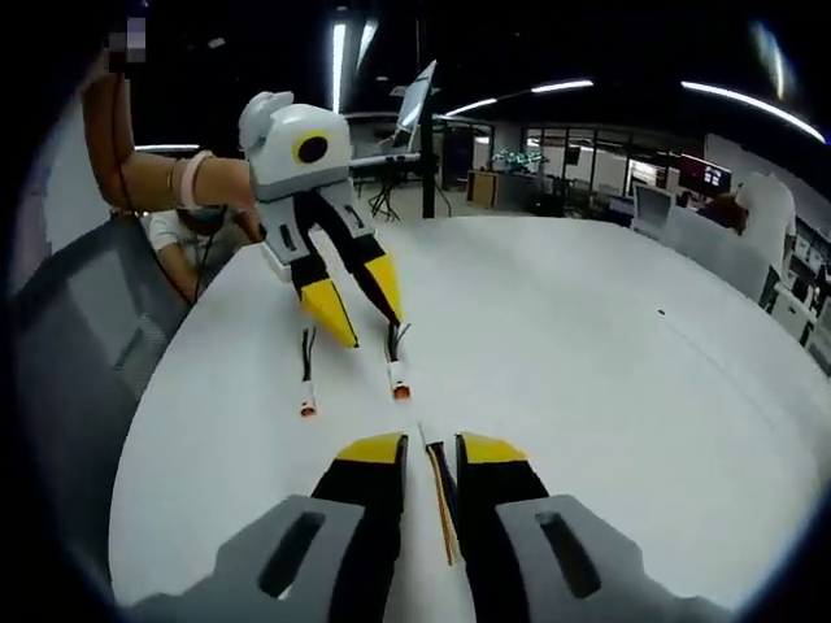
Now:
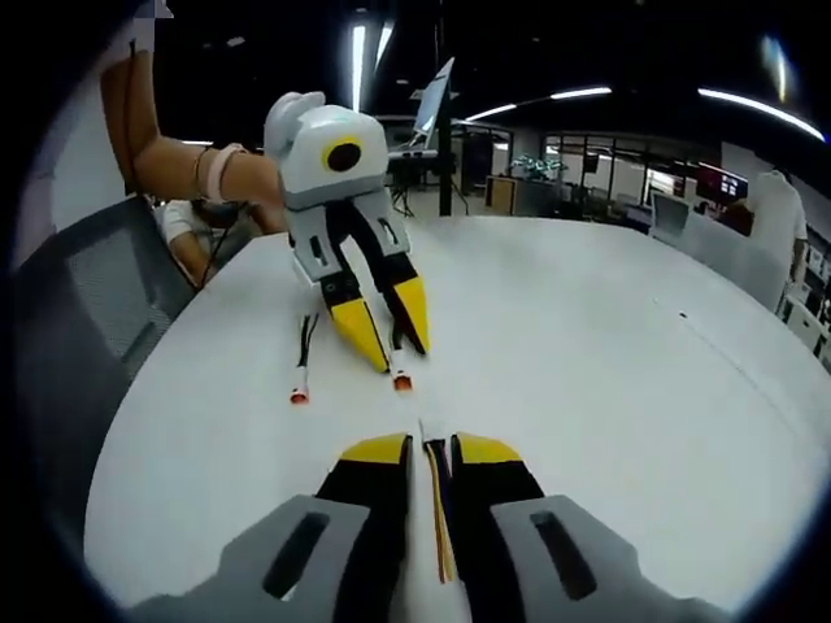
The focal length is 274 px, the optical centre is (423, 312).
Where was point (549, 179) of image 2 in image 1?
[531, 172]
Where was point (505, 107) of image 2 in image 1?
[486, 101]
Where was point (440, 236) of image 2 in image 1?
[422, 237]
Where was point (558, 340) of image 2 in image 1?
[544, 341]
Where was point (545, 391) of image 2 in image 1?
[533, 391]
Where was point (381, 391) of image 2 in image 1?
[380, 399]
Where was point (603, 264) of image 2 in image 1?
[585, 261]
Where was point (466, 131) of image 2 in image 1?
[447, 126]
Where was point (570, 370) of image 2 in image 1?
[555, 370]
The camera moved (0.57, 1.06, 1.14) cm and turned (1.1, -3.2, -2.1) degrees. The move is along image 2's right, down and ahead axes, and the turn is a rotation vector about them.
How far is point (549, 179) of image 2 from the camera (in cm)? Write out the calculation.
Same point in image 1: (531, 172)
Lens distortion: too large to triangulate
Depth by eye ≈ 426.0 cm
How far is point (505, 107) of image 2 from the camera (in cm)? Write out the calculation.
Same point in image 1: (486, 101)
Lens distortion: too large to triangulate
Depth by eye ≈ 398.5 cm
